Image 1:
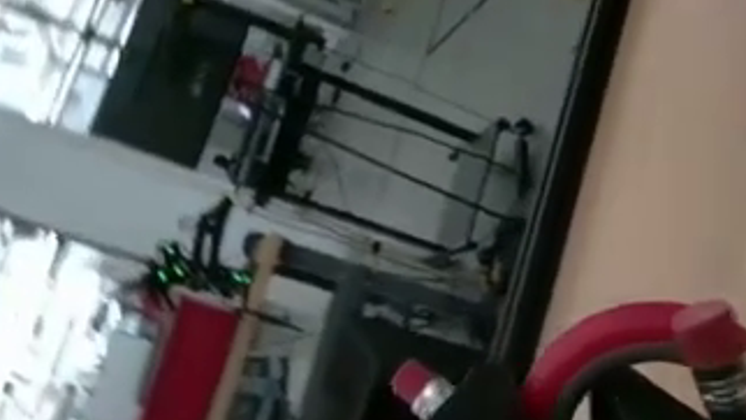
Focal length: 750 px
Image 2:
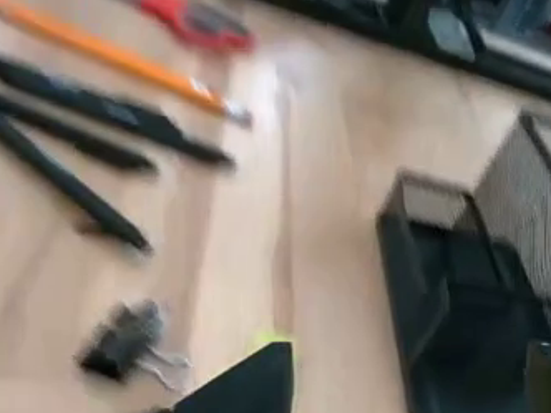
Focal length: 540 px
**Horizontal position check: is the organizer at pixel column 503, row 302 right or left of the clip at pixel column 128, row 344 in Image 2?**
right

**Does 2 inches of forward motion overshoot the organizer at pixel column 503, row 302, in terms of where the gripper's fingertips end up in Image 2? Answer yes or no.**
No

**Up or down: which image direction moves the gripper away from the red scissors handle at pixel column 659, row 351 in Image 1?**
down

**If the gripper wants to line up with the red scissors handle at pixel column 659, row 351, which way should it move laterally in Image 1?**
right

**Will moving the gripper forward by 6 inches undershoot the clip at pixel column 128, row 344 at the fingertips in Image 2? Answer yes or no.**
No

